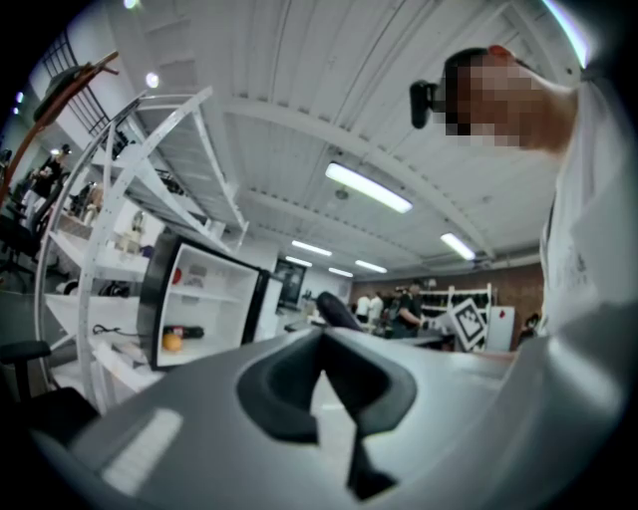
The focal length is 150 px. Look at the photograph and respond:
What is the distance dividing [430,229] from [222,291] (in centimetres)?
340.0

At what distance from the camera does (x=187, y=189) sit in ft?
4.04

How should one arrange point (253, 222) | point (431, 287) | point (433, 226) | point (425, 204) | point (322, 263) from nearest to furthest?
point (425, 204) → point (433, 226) → point (431, 287) → point (253, 222) → point (322, 263)

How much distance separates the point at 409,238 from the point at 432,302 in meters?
1.90

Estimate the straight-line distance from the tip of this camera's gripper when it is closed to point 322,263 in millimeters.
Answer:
4829

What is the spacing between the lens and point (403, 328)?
195.7 cm

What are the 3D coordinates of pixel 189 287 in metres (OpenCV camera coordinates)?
(-0.567, 0.142, 0.522)

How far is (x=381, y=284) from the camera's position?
491.1cm

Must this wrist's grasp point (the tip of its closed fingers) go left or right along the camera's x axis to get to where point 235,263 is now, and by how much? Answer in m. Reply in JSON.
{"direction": "left", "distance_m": 0.362}

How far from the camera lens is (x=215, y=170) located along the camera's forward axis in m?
0.90

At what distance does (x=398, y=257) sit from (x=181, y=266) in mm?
4562

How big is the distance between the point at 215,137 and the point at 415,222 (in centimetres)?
344.9

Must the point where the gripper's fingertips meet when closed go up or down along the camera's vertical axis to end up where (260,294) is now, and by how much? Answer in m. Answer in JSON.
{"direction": "down", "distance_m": 0.138}

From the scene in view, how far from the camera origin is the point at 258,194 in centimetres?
289.8

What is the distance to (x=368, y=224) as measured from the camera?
10.392 feet

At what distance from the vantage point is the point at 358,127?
50.74 inches

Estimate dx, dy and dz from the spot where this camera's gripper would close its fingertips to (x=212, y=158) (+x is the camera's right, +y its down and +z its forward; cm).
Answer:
(-74.5, -70.9, 68.1)

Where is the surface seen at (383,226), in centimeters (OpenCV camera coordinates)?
(133.9, -60.3, 306.1)

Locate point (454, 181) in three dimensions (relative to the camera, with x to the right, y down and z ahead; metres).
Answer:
(1.743, -0.957, 1.467)

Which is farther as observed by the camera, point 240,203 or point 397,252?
point 397,252

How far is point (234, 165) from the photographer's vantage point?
201.4 centimetres

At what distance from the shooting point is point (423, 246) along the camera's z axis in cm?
333.0

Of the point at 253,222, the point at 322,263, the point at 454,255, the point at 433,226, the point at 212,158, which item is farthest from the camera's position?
the point at 322,263

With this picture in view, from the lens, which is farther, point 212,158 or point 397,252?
point 397,252

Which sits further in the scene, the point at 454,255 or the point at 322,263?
the point at 322,263

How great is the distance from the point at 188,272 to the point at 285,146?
1.94 m

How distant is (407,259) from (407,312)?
2427 mm
